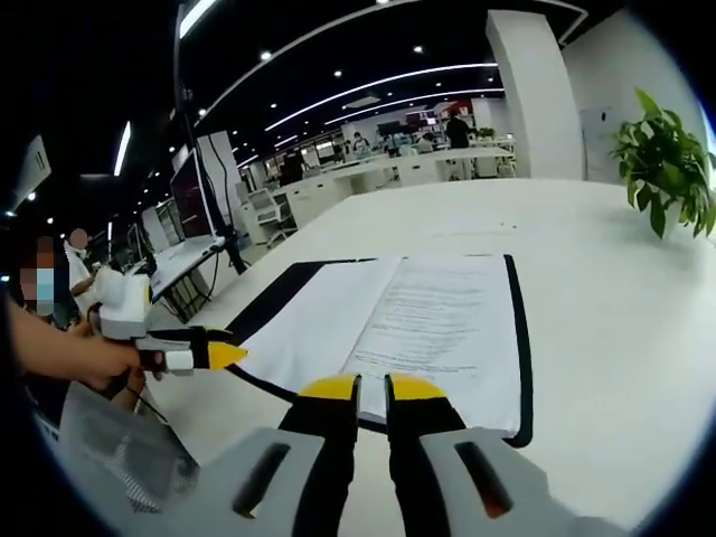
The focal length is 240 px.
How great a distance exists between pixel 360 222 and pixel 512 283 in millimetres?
523

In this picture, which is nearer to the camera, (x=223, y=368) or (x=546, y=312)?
(x=546, y=312)

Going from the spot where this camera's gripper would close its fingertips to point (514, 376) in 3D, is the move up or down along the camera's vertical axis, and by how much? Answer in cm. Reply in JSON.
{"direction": "down", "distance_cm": 3.1}

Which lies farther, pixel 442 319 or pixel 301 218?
pixel 301 218

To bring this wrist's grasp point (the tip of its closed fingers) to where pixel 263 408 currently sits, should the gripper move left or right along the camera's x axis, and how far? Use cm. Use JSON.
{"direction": "left", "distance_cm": 12.6}

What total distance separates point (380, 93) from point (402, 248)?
6412 millimetres

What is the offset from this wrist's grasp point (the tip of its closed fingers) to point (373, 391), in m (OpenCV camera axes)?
(0.001, 0.050, 0.083)

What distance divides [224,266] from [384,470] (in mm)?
2080

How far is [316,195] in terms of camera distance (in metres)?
2.634

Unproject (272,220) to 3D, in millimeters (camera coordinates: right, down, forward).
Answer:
(-1341, -764, 3085)

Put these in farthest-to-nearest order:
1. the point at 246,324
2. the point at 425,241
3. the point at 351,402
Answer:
the point at 425,241 → the point at 246,324 → the point at 351,402

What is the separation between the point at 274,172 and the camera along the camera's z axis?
531.6cm

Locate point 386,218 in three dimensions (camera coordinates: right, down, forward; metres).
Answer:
(0.057, -0.170, 0.697)

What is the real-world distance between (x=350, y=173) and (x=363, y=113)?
13.727 feet

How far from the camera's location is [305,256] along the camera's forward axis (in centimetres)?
59.6

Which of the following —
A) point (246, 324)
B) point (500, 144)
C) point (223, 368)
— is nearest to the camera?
point (223, 368)

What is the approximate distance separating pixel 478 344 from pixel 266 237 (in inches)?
141.42

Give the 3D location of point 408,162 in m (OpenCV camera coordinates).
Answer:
(0.416, -1.132, 2.170)

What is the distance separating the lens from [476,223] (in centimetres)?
51.1

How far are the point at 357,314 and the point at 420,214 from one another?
0.435 m

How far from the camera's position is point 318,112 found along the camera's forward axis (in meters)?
4.935

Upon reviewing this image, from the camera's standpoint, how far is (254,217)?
10.489ft

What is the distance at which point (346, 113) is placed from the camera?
516.7 centimetres

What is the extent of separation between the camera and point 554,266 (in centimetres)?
29.7

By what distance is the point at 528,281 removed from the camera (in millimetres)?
291

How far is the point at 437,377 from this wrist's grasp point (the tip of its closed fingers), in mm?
104

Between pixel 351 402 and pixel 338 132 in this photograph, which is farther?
pixel 338 132
